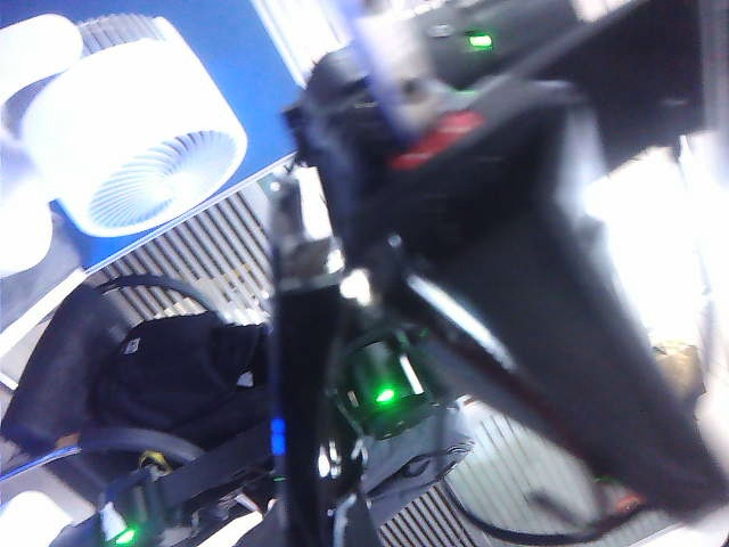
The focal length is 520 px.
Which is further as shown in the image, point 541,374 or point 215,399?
point 215,399

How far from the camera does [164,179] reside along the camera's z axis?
542 millimetres

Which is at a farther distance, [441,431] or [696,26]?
[441,431]

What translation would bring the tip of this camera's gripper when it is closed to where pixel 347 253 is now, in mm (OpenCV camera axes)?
(3, -43, 29)

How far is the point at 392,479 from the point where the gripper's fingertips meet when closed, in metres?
1.137

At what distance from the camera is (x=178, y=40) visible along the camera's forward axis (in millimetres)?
543

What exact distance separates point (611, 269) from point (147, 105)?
481 millimetres

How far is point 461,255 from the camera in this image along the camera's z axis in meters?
0.122

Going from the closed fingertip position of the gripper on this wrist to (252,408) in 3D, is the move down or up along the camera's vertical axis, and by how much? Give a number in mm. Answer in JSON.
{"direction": "down", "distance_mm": 254}

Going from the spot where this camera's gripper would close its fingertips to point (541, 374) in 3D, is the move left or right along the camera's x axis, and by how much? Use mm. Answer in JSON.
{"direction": "right", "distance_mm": 42}

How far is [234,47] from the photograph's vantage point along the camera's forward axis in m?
0.712

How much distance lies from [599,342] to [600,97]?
0.251 feet

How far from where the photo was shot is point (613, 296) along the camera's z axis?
100mm

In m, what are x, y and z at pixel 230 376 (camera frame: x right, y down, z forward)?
(-0.319, 0.225, 1.149)

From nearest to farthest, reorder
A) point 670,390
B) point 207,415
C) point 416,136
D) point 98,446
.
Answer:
point 670,390 → point 416,136 → point 98,446 → point 207,415

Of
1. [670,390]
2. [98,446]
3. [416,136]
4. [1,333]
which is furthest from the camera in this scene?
[98,446]

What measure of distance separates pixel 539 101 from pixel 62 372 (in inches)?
47.03

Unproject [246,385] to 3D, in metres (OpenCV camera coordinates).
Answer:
(-0.291, 0.252, 1.180)

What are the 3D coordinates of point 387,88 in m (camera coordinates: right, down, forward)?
(0.003, -0.042, 0.117)

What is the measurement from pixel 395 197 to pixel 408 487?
3.776 feet

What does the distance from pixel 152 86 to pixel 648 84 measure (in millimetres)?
463

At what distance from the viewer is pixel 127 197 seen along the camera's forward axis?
20.80 inches

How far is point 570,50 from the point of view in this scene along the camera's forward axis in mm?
133

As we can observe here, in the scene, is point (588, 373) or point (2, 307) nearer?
point (588, 373)

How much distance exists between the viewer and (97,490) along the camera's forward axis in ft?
3.349

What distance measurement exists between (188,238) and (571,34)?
158.1cm

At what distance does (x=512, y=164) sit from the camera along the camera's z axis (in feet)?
0.389
